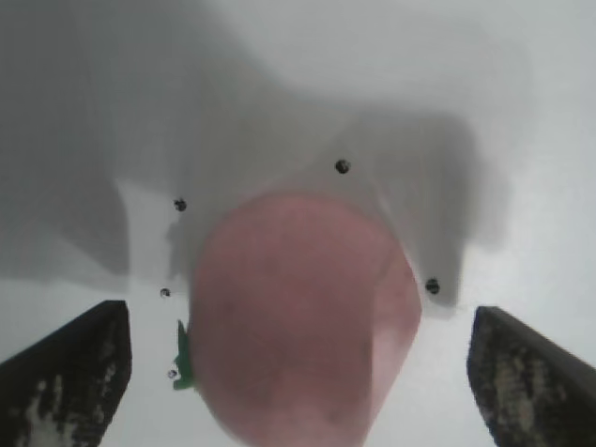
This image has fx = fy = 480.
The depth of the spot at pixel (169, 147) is 13.8 centimeters.
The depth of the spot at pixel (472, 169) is 13.4 centimeters.
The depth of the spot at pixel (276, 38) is 12.6 centimeters.
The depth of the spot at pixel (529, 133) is 13.0 centimeters.
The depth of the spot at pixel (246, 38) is 12.6 centimeters.
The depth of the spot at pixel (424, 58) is 12.6 centimeters.
